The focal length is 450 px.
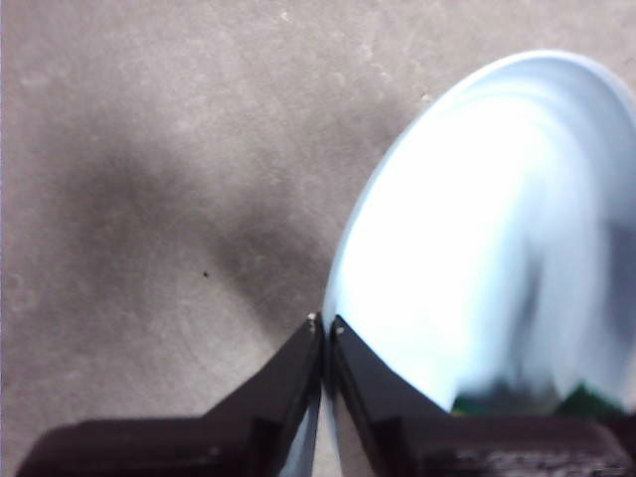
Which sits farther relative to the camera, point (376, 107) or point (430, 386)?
point (376, 107)

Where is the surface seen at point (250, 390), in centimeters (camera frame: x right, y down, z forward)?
(-1.5, 2.9, 8.8)

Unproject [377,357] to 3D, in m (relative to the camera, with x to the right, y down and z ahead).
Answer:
(0.012, 0.027, 0.102)

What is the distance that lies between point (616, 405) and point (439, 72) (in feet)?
1.005

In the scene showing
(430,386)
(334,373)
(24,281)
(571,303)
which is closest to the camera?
(334,373)

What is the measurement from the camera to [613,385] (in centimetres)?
18.6

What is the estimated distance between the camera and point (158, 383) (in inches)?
10.37

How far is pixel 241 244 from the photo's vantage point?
299 millimetres

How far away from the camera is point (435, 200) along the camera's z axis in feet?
0.527

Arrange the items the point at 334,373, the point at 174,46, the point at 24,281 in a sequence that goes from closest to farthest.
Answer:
the point at 334,373 < the point at 24,281 < the point at 174,46

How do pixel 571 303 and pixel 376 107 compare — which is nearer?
pixel 571 303

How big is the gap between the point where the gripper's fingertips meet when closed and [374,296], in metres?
0.027

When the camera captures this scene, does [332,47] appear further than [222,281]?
Yes

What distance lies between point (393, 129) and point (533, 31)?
0.678 feet

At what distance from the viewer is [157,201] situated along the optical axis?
294 millimetres

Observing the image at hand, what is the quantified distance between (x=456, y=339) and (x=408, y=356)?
0.024 m

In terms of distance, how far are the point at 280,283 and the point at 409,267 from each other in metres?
0.152

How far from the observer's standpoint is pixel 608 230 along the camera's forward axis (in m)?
0.191

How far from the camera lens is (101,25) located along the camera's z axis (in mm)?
327

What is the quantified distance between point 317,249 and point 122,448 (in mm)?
260

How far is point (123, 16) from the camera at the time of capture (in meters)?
0.333

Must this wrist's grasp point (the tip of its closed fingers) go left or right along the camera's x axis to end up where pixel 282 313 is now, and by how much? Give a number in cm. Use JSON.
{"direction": "left", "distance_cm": 2.8}

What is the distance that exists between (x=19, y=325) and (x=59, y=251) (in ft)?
0.151

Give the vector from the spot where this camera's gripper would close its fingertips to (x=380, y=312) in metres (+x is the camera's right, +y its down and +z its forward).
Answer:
(0.019, -0.002, 0.022)

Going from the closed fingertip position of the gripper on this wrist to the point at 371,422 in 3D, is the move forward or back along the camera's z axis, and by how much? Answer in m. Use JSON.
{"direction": "back", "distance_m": 0.058}

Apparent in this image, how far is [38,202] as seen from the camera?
0.277 metres

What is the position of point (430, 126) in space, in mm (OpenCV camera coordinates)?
(35, -38, 150)
